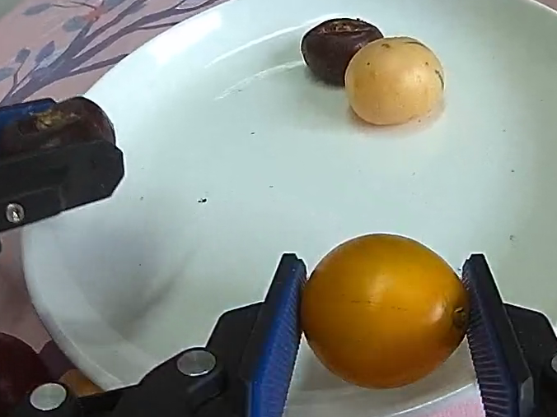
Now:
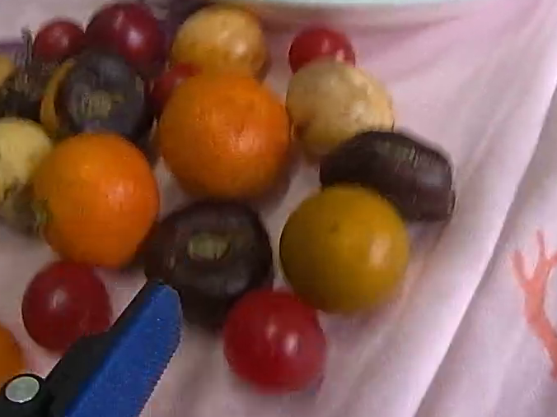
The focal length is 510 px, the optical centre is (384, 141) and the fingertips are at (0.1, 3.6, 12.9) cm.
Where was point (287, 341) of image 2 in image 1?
out of view
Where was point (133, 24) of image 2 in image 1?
[2, 369]
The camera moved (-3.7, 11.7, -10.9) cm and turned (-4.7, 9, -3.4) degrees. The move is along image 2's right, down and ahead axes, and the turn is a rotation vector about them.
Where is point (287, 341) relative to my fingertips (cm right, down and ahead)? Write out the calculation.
In image 1: out of view, so can't triangulate
Depth: about 12.0 cm
Right of the camera: about -2.5 cm
Down from the camera: about 5.1 cm
From the fingertips = (right, down, depth) - fingertips = (-2.5, 5.1, 12.0) - (0.1, 3.6, 12.9) = (-2.6, 1.5, -0.9) cm
Between the fingers? maybe
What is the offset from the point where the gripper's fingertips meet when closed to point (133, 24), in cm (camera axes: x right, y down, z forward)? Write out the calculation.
In image 1: (2, 369)
Lens distortion: too large to triangulate
Depth: about 20.7 cm
Right of the camera: about -11.4 cm
Down from the camera: about -5.3 cm
From the fingertips = (right, down, depth) - fingertips = (-11.4, -5.3, 20.7) - (0.1, 3.6, 12.9) = (-11.5, -8.9, 7.8) cm
Between the fingers? no
